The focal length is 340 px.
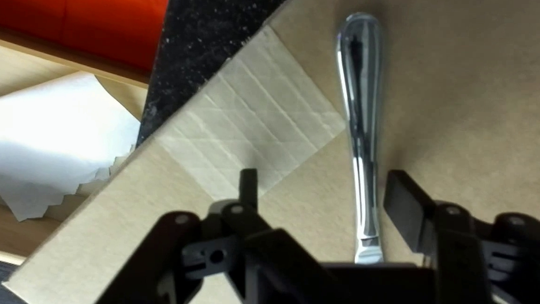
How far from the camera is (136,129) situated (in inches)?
15.38

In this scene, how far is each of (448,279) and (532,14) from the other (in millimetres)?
140

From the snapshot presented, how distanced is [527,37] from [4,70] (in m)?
0.46

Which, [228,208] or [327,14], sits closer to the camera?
[228,208]

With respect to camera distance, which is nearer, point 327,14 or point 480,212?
point 327,14

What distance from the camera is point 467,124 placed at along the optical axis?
167mm

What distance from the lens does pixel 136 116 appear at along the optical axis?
390mm

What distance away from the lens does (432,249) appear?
10.2cm

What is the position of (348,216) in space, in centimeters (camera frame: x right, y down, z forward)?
(4.0, 3.4, 17.8)

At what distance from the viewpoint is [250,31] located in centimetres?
22.9

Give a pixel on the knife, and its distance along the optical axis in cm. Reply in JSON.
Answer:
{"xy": [363, 125], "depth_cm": 15.8}

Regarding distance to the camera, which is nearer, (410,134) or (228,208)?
(228,208)

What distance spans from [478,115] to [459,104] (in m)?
0.01

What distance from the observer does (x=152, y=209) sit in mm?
174

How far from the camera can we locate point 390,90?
0.16 m

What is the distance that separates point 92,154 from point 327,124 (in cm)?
33.0

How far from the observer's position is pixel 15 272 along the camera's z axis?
0.593 ft

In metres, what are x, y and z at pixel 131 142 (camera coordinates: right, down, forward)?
(-0.162, -0.011, 0.397)
